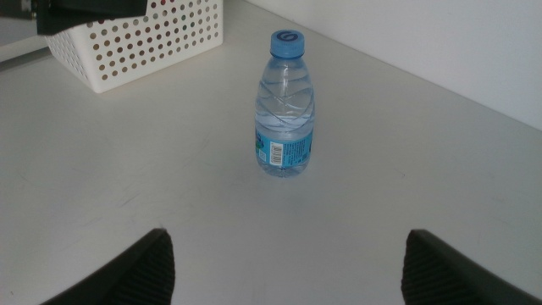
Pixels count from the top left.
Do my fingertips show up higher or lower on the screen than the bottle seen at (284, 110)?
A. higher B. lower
B. lower
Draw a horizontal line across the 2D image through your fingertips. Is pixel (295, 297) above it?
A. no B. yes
A. no
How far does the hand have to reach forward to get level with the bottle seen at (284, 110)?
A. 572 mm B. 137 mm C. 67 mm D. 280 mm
D. 280 mm
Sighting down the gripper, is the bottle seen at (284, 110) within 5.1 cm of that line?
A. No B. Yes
B. Yes
